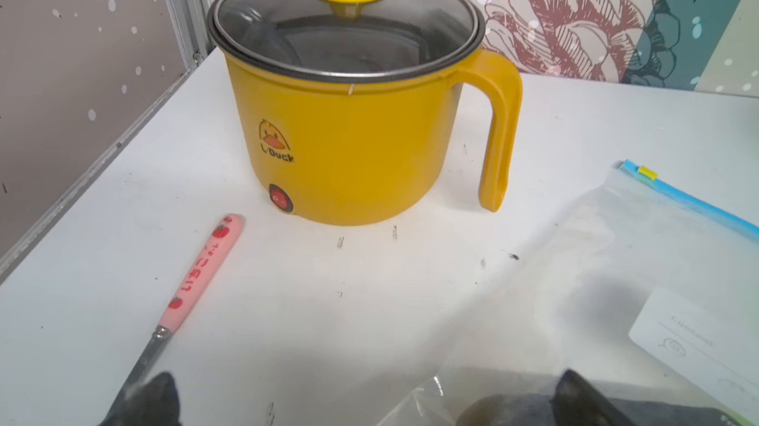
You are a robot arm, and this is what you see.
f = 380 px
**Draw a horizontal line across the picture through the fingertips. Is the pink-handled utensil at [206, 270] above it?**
Yes.

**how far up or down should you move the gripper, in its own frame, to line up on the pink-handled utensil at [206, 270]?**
You'd move 0.069 metres down.

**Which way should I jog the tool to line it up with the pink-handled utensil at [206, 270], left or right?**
Confirmed: left.

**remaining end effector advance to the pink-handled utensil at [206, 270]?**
About 0.123 metres along the axis.

